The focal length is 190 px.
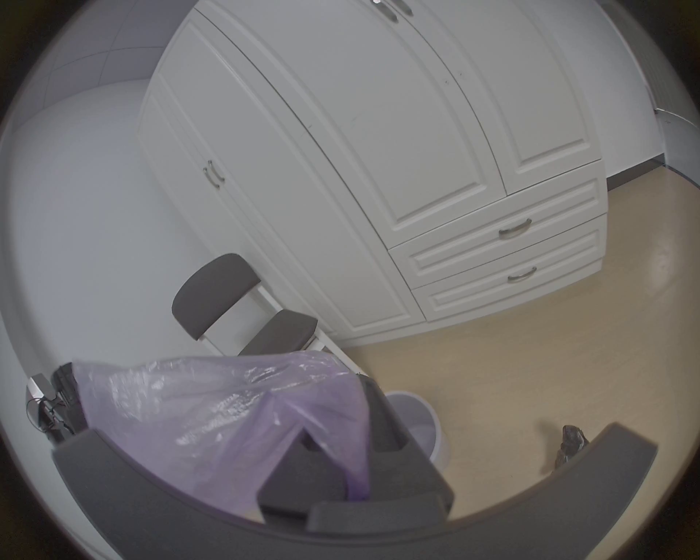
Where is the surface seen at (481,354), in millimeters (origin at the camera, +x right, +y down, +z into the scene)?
(474, 266, 567)

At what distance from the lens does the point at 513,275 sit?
0.526 meters

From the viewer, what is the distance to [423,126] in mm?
373

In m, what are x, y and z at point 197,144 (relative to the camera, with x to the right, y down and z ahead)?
(-0.602, -0.535, 0.514)

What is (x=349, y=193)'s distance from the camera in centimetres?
53.0

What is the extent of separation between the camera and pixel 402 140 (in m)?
0.409

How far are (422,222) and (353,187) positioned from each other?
0.746ft

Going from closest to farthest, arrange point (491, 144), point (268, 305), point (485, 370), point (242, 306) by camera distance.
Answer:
point (491, 144) < point (485, 370) < point (268, 305) < point (242, 306)

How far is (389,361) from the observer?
2.636ft

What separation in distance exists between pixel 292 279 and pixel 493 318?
2.820 ft

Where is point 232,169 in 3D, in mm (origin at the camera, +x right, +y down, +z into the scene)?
(-429, -403, 559)

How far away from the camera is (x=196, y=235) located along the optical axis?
0.847 metres

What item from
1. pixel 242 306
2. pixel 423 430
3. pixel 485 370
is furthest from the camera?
pixel 242 306

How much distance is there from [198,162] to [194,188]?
0.130 meters

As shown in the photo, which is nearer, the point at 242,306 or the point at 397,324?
the point at 397,324

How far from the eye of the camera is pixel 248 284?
0.755 meters

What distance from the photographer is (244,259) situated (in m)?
0.768

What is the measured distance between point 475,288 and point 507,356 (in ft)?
0.866

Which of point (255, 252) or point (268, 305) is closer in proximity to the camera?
point (255, 252)

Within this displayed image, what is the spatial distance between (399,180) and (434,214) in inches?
5.49

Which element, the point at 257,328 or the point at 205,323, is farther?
the point at 257,328

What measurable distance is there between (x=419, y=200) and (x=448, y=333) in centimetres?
55.7

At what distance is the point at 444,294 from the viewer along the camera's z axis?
0.651m
